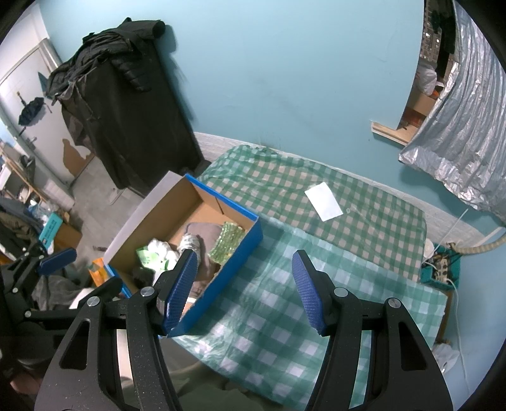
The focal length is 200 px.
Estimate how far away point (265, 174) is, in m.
1.01
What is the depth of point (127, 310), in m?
0.06
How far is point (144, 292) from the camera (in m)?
0.08
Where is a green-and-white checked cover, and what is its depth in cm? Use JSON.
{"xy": [255, 336], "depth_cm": 34.9}
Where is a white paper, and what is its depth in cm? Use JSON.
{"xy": [320, 196], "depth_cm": 87.1}
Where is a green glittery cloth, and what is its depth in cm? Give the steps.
Position in the image: (231, 236)
Endpoints: (216, 262), (236, 224)
Size in the image = sqrt((236 - 216)^2 + (262 - 224)^2) = 43 px
Actual size ≈ 10.3 cm
Depth = focal length * actual size / size in the image = 200 * 10.3 / 43 = 47.9 cm
